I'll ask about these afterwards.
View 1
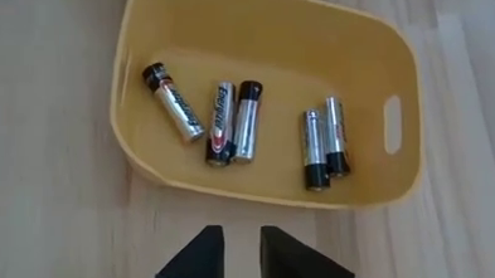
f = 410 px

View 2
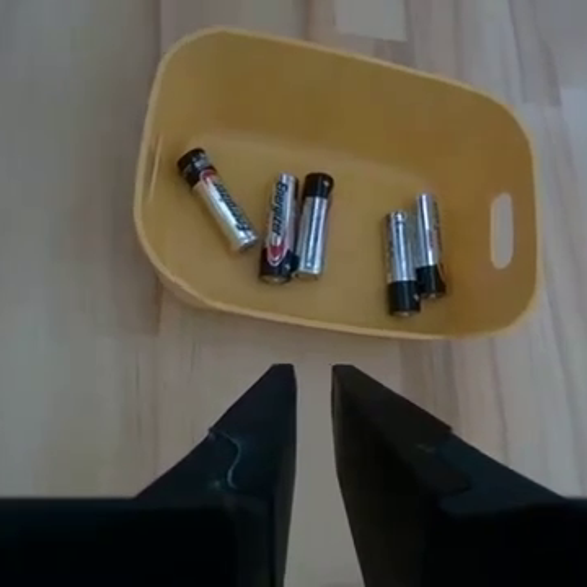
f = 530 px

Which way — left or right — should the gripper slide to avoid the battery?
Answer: Right.
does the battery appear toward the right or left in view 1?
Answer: Left.
